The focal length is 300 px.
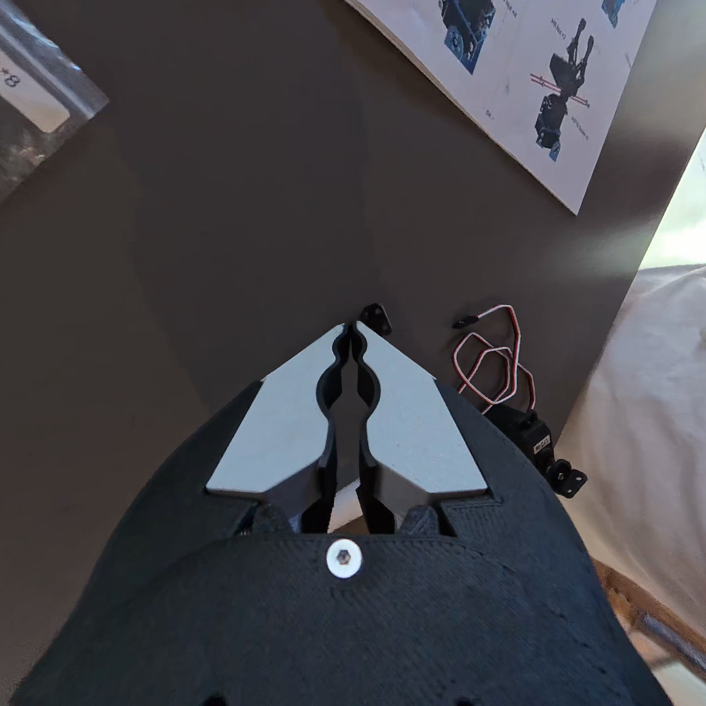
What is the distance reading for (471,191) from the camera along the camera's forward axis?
0.571 ft

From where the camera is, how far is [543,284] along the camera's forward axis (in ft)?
0.71

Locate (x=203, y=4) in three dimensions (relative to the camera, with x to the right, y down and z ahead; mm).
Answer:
(-55, -128, 108)

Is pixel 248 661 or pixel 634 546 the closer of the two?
pixel 248 661

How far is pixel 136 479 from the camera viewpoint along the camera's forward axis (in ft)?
0.43

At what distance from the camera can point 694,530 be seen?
19.4 cm

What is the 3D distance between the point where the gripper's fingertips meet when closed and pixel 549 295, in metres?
0.17

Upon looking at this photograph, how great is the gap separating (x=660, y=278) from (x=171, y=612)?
1.314ft

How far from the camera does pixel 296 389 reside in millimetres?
93

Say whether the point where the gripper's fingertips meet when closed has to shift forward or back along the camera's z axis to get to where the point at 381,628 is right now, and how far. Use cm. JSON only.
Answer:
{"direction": "back", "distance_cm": 11.0}

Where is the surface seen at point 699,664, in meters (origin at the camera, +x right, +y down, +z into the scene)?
(2.749, 2.472, 2.349)

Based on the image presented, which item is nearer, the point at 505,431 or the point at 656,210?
the point at 505,431

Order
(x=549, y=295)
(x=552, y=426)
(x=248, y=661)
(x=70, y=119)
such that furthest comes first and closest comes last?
(x=552, y=426), (x=549, y=295), (x=70, y=119), (x=248, y=661)

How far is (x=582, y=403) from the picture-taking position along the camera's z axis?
266 millimetres

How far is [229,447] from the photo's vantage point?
74mm

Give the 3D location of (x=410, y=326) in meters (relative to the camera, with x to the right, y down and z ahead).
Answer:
(0.034, -0.016, 0.175)

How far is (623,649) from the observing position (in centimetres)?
4.3

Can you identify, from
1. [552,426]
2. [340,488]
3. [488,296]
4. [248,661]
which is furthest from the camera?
[552,426]

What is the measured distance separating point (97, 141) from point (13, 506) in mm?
140

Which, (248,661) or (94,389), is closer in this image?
(248,661)

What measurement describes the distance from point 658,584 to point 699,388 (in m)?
0.15

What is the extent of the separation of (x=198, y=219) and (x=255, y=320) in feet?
0.15

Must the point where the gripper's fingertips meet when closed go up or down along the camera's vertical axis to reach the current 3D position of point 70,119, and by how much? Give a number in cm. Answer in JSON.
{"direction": "up", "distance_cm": 6.3}

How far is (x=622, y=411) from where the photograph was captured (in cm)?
24.1

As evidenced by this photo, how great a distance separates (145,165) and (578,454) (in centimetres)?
35.3

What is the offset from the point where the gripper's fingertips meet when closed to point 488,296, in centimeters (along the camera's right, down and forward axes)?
(9.0, -2.3, 4.3)

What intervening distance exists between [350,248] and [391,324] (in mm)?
48
